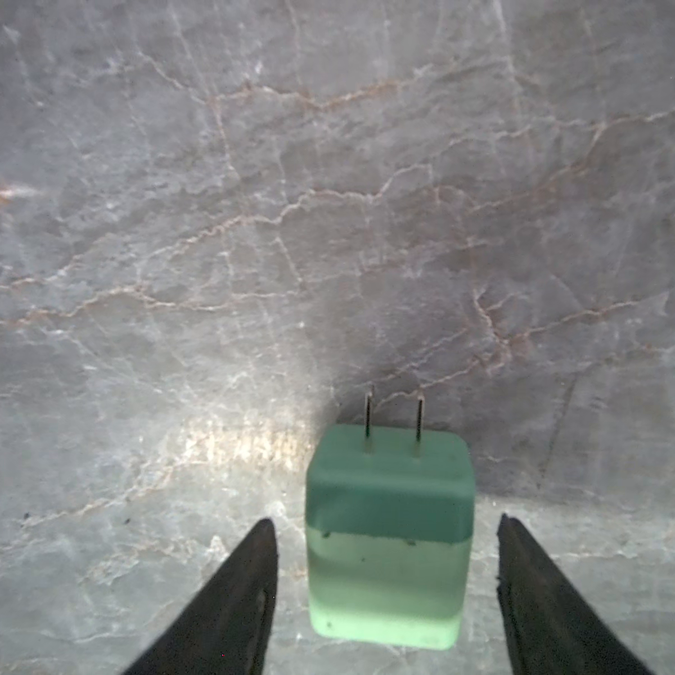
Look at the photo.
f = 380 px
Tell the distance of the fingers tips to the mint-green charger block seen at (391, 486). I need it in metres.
0.015

